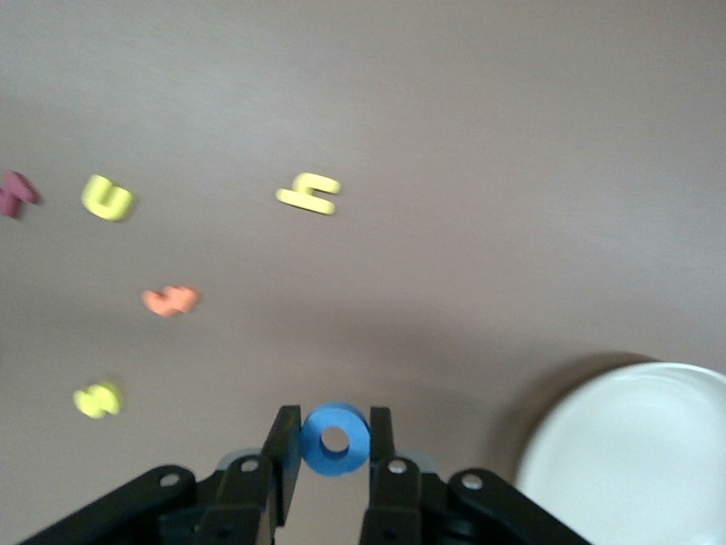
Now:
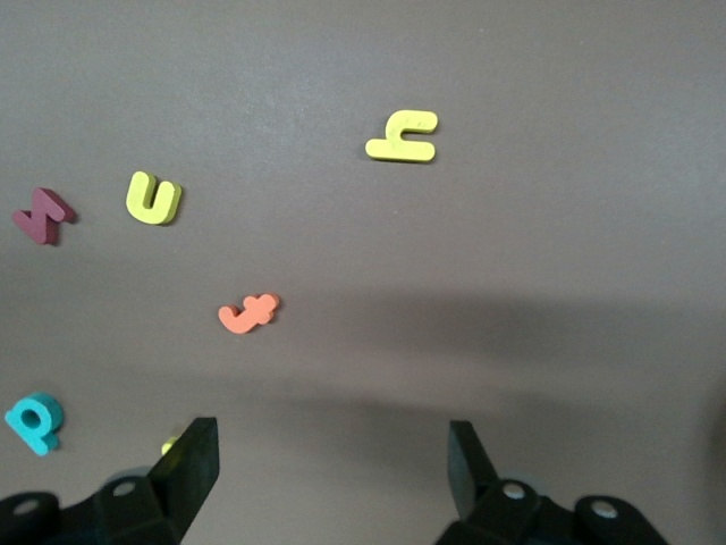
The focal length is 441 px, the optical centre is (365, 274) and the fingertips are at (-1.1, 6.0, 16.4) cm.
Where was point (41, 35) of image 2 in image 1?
[35, 51]
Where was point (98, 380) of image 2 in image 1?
[31, 332]
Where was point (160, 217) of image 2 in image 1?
[111, 214]
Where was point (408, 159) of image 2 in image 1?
[311, 209]
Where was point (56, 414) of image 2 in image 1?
out of view
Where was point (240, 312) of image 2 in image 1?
[161, 296]
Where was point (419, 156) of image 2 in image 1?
[318, 208]
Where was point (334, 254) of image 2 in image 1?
[245, 267]
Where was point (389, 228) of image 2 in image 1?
[290, 255]
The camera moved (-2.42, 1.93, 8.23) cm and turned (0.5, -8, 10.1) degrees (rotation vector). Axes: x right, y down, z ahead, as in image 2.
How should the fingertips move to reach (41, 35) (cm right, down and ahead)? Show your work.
In image 1: (35, 51)
Lens distortion: small
Corrected for the turn = (35, 51) rotated by (-0.5, 8, -10.1) degrees = (94, 126)
Parallax in y = 126 - 35 = 91 px
Pixels from centre = 126 - 274 = -148 px
Depth = (focal length * move down - pixels from centre * move ahead) / parallax = (441 * 1.93 - (-148) * 8.23) / 91 = (851.13 - (-1218.04)) / 91 = 2069.17 / 91 = 22.7 cm
Right of the camera: about -16.9 cm
Down from the camera: about -12.4 cm
From the fingertips = (right, down, depth) - fingertips = (-16.9, -12.4, 22.7) - (-1.1, 6.0, 16.4) = (-15.8, -18.4, 6.3) cm
Would the fingertips close on that exact spot? no
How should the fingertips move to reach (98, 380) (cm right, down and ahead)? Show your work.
In image 1: (31, 332)
Lens distortion: small
Corrected for the turn = (31, 332) rotated by (-0.5, 8, -10.1) degrees = (132, 379)
Parallax in x = 132 - 98 = 34 px
Pixels from centre = 132 - 365 = -233 px
Depth = (focal length * move right - pixels from centre * move ahead) / parallax = (441 * (-2.42) - (-233) * 8.23) / 34 = (-1067.22 - (-1917.59)) / 34 = 850.37 / 34 = 25.0 cm
Right of the camera: about -15.4 cm
Down from the camera: about 6.1 cm
From the fingertips = (right, down, depth) - fingertips = (-15.4, 6.1, 25.0) - (-1.1, 6.0, 16.4) = (-14.3, 0.1, 8.6) cm
Would the fingertips close on that exact spot? no
